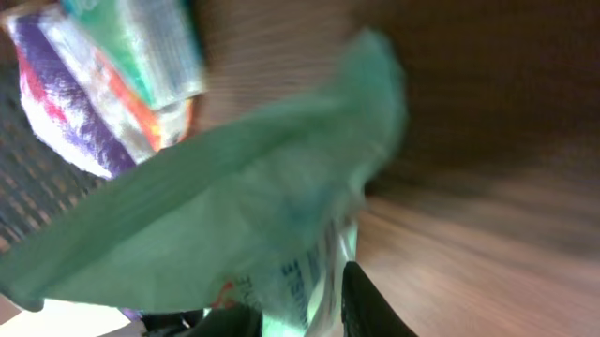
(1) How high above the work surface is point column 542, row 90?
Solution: About 0.0 cm.
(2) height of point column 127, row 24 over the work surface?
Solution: About 2.8 cm.
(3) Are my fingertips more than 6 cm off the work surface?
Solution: No.
